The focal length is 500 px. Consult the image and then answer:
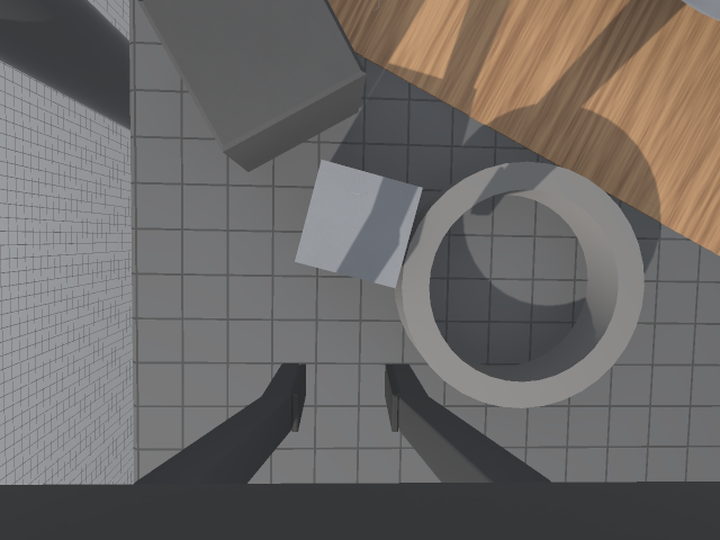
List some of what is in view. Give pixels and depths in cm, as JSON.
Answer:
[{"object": "cube", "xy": [358, 224], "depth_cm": 17.9}, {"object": "block", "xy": [261, 70], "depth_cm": 15.8}]

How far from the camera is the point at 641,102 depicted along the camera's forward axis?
219 millimetres

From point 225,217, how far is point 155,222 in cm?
2.9

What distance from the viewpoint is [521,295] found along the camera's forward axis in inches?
8.75

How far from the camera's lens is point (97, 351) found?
0.740 metres

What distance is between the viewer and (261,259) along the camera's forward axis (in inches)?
8.45

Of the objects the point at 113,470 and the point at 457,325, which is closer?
the point at 457,325

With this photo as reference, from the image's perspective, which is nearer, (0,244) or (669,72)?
(669,72)

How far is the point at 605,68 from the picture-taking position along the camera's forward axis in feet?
0.711

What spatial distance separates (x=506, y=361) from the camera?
0.734 ft

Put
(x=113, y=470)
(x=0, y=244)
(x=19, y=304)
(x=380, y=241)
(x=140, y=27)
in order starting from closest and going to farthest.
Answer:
(x=380, y=241)
(x=140, y=27)
(x=0, y=244)
(x=19, y=304)
(x=113, y=470)

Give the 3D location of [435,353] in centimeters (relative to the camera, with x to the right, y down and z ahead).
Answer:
(3.0, 3.3, 19.7)

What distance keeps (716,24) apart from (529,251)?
5.01 inches

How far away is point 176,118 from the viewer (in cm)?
20.9

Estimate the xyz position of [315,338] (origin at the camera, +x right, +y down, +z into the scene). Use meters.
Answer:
(-0.019, 0.030, 0.218)

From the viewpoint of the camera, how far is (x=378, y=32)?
210 mm

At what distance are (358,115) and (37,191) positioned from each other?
52.7 cm
